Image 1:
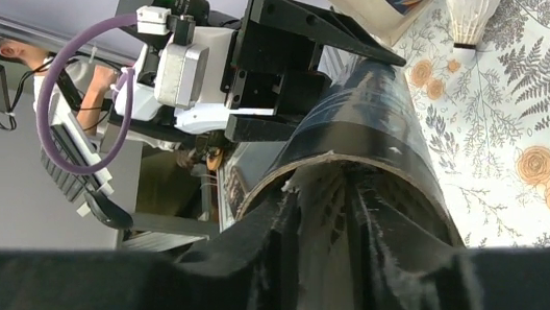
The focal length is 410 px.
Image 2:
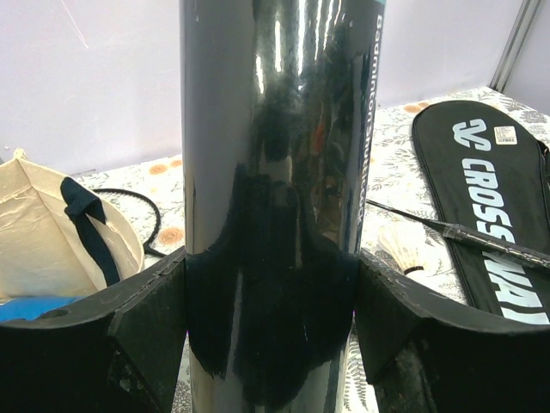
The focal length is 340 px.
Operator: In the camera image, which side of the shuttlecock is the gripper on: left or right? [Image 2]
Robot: left
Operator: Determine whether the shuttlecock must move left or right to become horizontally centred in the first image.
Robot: left
